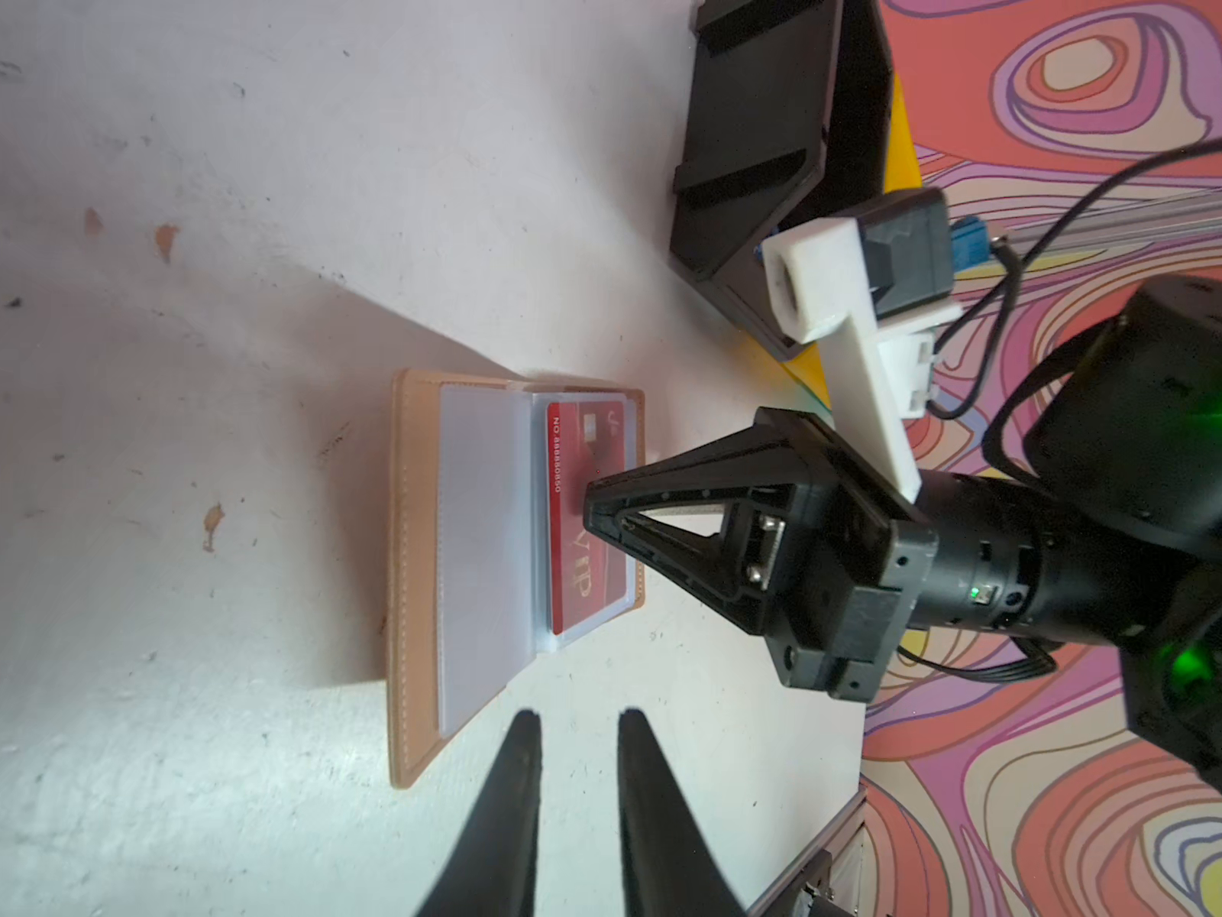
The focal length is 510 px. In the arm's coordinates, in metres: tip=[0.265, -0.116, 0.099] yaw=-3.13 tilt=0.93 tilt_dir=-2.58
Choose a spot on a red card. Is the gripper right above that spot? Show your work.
Red card: at (583, 425)
Spot straight below the gripper: (391, 649)
Gap right in the picture ≈ 0.093 m
Gap up in the picture ≈ 0.057 m
Picture right, in the arm's axes = (cos(yaw), sin(yaw)) = (cos(-3.13), sin(-3.13)) = (-1.000, -0.012)
Picture up, in the arm's axes = (-sin(yaw), cos(yaw)) = (0.012, -1.000)
Move = gap right × picture right + gap up × picture up = 0.093 × (-1.000, -0.012) + 0.057 × (0.012, -1.000) = (-0.092, -0.058) m
Goal = tip + move = (0.265, -0.116) + (-0.092, -0.058) = (0.173, -0.174) m
Distance to move = √((-0.092)² + (-0.058)²) = 0.109 m
Lined up (within 0.02 m)? 0.109 ≥ 0.02, so no
